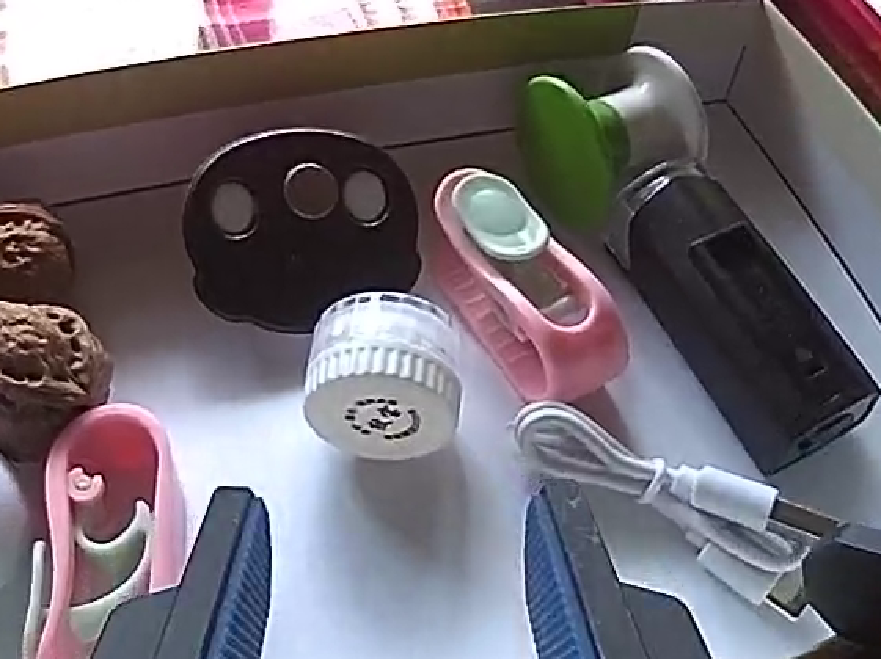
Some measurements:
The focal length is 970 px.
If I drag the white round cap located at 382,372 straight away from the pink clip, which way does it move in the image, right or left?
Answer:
left
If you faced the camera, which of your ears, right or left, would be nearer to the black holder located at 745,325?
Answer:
left
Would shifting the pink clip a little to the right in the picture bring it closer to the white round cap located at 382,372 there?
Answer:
no
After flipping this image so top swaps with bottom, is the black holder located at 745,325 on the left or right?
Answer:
right
